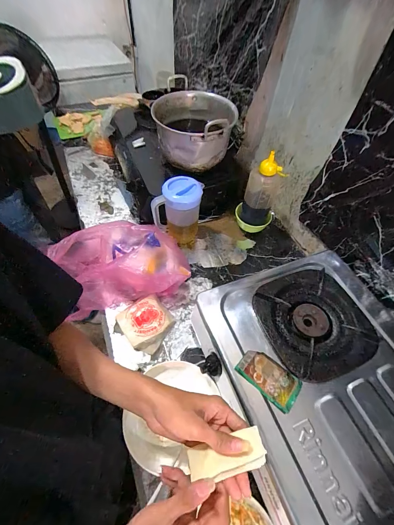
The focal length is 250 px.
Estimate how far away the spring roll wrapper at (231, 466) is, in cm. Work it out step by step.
Opposite edges: (189, 469), (263, 444)
Actual size ~ 9.2 cm
Size in pixels = sqrt((263 - 189)**2 + (469 - 444)**2) = 78 px
Depth = focal length * actual size / size in pixels = 250 * 9.2 / 78 = 29.5 cm
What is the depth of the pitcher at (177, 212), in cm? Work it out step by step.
Opposite edges: (181, 176), (181, 247)
Actual size ~ 20.5 cm
Size in pixels = 247 - 176 = 71 px
Depth = focal length * actual size / size in pixels = 250 * 20.5 / 71 = 72.2 cm
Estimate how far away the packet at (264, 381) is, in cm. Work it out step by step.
Opposite edges: (241, 358), (296, 400)
Actual size ~ 12.3 cm
Size in pixels = sqrt((296 - 241)**2 + (400 - 358)**2) = 69 px
Depth = focal length * actual size / size in pixels = 250 * 12.3 / 69 = 44.6 cm
